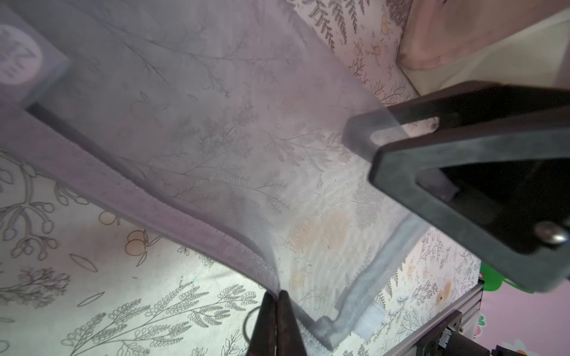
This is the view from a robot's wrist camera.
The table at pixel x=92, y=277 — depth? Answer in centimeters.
About 10.0 cm.
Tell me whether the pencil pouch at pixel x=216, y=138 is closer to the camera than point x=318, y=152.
Yes.
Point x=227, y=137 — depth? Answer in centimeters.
About 12.9 cm.
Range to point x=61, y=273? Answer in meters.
About 0.094 m.
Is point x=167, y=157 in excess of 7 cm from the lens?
Yes.
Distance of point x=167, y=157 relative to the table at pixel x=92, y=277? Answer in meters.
About 0.067 m.
